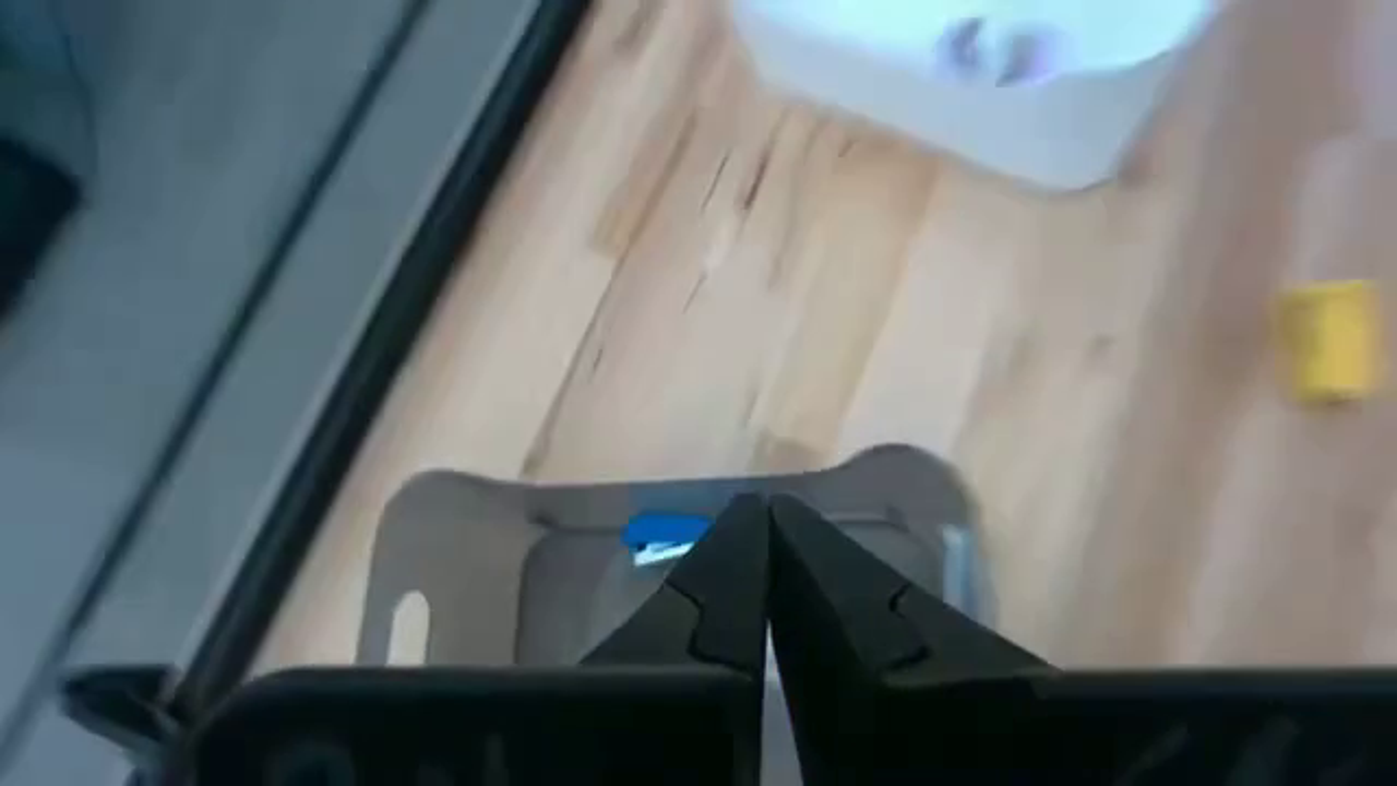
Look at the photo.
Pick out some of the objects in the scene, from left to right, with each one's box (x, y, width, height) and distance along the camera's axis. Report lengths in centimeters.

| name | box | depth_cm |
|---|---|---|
| gray plastic bin | [358, 445, 633, 221] | 29.1 |
| white plastic bin | [733, 0, 481, 190] | 23.7 |
| yellow block | [1279, 279, 103, 123] | 22.8 |

